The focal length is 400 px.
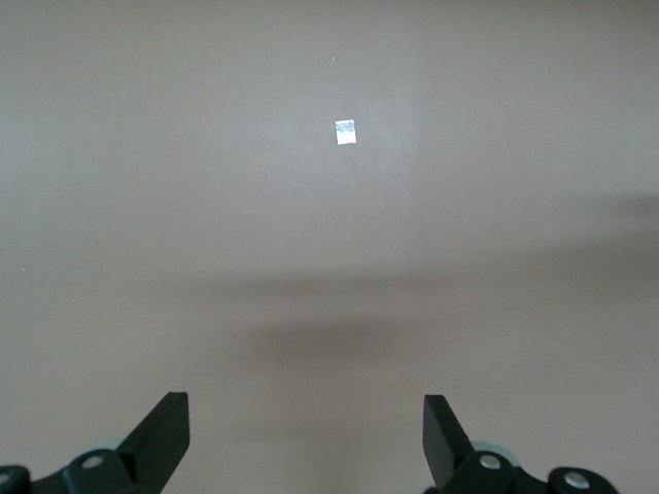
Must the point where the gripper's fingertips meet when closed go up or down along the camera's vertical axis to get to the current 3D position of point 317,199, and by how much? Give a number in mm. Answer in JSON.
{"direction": "up", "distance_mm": 132}

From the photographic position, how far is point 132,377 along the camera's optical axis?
1.864ft

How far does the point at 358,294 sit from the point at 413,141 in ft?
0.71

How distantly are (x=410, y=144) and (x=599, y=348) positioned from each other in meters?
0.40

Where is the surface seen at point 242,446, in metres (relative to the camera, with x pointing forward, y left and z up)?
(0.587, 0.134, -0.288)

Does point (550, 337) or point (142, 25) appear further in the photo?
point (550, 337)

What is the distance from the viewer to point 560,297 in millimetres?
557

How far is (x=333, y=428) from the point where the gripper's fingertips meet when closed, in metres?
0.47

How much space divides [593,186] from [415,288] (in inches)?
10.83

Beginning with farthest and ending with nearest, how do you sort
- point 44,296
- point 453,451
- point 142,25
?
point 44,296, point 142,25, point 453,451

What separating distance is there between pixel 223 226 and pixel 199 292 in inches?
3.89

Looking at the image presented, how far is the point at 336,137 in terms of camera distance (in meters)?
0.52

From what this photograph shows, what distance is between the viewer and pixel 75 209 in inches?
20.82

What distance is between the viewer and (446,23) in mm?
496

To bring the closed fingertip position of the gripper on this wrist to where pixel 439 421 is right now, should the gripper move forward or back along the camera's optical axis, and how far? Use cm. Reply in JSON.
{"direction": "back", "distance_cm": 3.6}

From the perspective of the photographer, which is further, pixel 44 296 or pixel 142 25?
pixel 44 296

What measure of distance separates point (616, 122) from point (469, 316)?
31.9 cm

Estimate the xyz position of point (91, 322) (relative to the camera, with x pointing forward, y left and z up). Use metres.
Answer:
(0.555, 0.339, -0.100)

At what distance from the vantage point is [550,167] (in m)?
0.53

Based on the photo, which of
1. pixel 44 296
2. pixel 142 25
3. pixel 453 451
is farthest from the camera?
pixel 44 296

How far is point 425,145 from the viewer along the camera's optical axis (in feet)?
1.71

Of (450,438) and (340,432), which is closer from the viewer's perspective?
(450,438)

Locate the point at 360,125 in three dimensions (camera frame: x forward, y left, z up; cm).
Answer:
(51.5, -3.6, 16.4)

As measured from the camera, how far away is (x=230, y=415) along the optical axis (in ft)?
1.90

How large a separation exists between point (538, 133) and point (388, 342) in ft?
1.13

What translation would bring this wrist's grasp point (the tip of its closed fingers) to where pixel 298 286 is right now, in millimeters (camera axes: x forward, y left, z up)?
(386, 37, 14)

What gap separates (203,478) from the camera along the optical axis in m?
0.59
